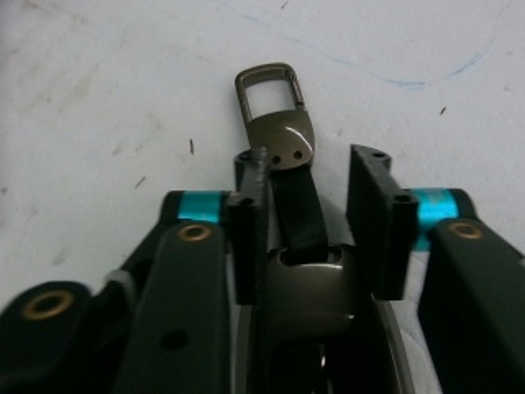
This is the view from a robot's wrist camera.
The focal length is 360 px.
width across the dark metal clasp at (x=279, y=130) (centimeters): 2.1
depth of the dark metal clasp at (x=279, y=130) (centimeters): 10.6
